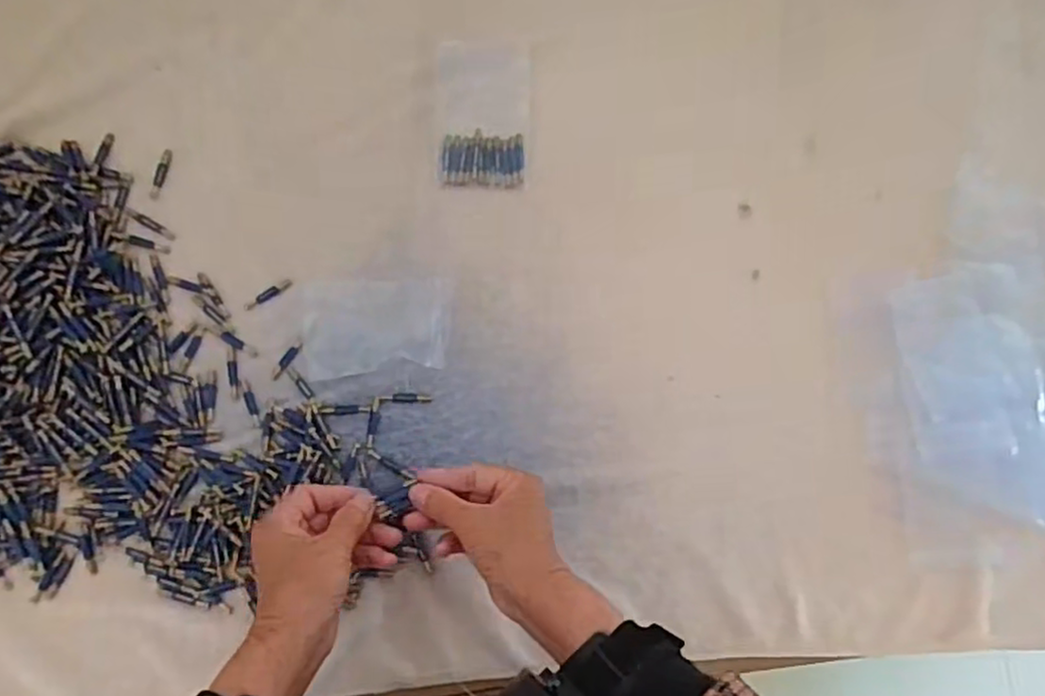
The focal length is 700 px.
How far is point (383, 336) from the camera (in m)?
0.529
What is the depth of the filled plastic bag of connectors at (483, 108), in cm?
57.8
